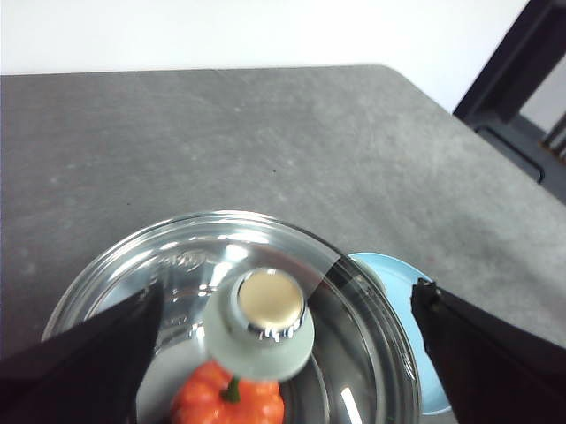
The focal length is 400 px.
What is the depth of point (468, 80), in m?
1.46
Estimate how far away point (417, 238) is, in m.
0.63
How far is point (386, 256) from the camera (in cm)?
54.6
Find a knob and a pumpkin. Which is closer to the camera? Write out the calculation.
Knob: at (262, 311), depth ≈ 22.5 cm
Pumpkin: at (228, 402), depth ≈ 28.5 cm
Compare the depths: 22.5 < 28.5
Closer: knob
